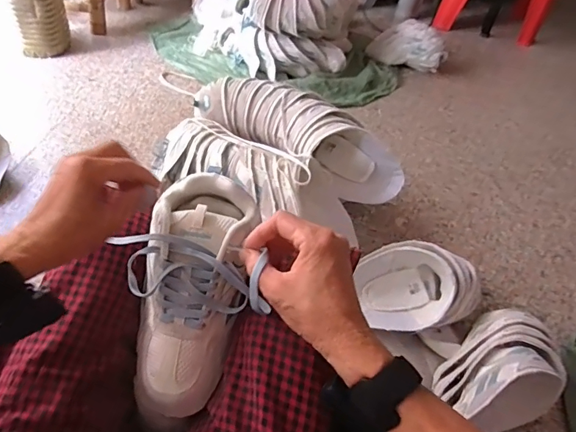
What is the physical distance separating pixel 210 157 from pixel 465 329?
619mm

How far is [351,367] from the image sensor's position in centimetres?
32.6

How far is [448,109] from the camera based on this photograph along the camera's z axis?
5.089 feet

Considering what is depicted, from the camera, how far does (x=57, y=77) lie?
1.393 metres

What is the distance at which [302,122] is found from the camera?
3.150 feet

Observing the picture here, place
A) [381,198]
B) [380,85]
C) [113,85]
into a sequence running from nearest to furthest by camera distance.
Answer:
[381,198]
[113,85]
[380,85]

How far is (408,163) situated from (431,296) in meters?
0.506

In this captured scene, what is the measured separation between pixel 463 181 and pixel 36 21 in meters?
1.441

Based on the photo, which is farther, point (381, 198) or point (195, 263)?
point (381, 198)

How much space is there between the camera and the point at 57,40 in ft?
4.810

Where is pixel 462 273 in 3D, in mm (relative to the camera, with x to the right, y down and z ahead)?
(327, 111, 893)

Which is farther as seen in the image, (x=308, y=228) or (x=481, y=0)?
(x=481, y=0)

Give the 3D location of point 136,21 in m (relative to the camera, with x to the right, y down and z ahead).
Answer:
(-0.620, -0.792, 1.715)

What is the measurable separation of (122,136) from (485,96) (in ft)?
4.037

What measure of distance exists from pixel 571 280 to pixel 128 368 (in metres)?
1.037

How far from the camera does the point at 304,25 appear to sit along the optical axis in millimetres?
1394

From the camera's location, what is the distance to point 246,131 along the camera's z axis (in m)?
1.008

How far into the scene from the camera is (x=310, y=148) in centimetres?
94.4

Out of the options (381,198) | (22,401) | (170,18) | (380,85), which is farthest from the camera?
(170,18)

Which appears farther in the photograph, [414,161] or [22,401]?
[414,161]

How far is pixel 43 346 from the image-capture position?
0.371m

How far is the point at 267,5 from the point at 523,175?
0.890 m

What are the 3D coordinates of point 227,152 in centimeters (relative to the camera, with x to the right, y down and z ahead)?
(-12.5, -12.5, 86.1)
